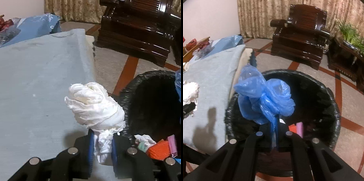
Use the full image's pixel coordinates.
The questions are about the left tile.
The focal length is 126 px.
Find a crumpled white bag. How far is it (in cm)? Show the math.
Location: (95, 106)
Opposite edges: (86, 127), (122, 107)
Apparent size = √((122 - 86)² + (127 - 107)²) = 41 px
Physical size ≈ 3.6 cm
Distance from the camera = focal length × physical size / apparent size = 126 × 3.6 / 41 = 11.1 cm
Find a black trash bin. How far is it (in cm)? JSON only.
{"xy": [130, 89], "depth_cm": 28.6}
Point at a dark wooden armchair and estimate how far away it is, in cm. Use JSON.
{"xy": [142, 16], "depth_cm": 136.6}
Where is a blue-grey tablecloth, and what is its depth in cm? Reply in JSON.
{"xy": [23, 77], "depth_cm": 32.9}
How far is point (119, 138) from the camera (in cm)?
9.3
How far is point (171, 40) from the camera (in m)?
1.015
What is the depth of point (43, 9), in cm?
189.5
